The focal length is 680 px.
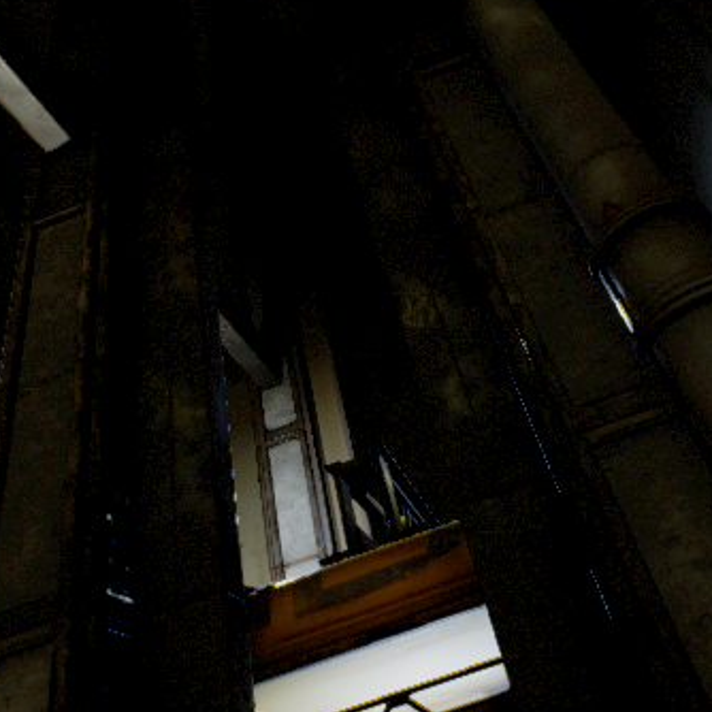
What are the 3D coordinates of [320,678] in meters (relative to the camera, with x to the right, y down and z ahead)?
(-0.19, 1.90, 4.23)

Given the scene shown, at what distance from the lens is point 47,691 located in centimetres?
332

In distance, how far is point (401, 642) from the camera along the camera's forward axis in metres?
3.99

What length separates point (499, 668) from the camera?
530cm

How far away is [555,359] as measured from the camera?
330 centimetres

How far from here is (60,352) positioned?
14.6 ft

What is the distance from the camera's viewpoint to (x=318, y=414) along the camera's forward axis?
330 inches

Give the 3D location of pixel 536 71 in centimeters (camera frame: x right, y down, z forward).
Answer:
(111, -174, 397)

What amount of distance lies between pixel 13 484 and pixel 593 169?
3.61 meters

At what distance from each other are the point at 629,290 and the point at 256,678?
2.80 metres

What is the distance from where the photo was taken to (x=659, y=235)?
3.09 metres

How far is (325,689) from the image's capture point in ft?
14.7

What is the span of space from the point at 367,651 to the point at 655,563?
187 centimetres

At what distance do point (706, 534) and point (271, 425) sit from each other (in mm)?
6415

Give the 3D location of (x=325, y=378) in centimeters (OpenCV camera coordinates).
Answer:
(-35, 26, 864)

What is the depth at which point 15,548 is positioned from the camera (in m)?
3.79

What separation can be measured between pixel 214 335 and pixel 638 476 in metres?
2.93
